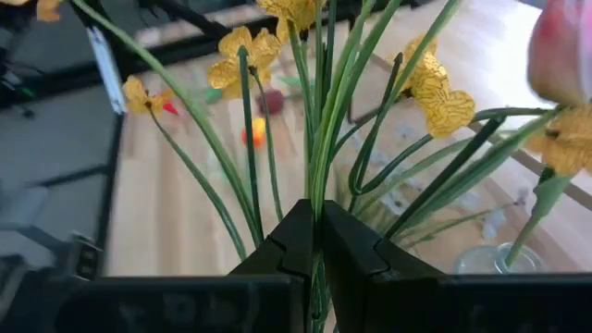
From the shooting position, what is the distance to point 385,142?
0.436m

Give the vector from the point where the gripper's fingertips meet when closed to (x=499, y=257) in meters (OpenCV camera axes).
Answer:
(0.210, 0.082, 0.213)

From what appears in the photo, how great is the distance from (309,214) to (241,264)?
3.5 cm

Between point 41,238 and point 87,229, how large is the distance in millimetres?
63

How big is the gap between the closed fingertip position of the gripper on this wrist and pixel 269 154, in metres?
0.341

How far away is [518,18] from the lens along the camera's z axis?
341 mm

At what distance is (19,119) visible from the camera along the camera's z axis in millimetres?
570

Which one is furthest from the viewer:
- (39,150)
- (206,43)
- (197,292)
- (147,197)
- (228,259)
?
(206,43)

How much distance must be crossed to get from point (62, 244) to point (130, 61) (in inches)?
15.92

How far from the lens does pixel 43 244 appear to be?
390 mm

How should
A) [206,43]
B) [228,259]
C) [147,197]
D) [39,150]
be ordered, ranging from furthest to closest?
1. [206,43]
2. [39,150]
3. [147,197]
4. [228,259]

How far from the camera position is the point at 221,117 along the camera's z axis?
509 millimetres

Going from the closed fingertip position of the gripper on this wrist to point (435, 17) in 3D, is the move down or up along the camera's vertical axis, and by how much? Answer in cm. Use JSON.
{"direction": "up", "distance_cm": 19.7}

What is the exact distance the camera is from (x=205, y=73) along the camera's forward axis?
0.595 metres

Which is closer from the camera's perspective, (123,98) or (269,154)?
(269,154)

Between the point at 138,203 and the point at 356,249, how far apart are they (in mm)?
423

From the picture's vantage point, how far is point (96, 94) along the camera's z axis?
591mm

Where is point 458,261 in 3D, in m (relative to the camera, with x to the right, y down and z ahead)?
(0.178, 0.105, 0.327)

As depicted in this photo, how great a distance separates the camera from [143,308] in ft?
0.111

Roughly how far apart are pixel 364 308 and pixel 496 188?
15.27 inches

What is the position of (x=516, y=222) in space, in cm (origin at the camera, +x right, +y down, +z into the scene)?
(25.6, 6.7, 34.4)

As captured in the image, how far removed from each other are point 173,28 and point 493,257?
76.5 cm

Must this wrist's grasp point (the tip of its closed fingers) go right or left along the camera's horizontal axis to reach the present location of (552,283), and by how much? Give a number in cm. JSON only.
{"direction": "right", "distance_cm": 1.9}

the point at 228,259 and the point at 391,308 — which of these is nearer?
the point at 391,308

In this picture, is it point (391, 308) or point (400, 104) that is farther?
point (400, 104)

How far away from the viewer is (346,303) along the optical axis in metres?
0.076

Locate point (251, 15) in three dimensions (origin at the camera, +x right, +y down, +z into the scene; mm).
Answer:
(-101, -344, 692)
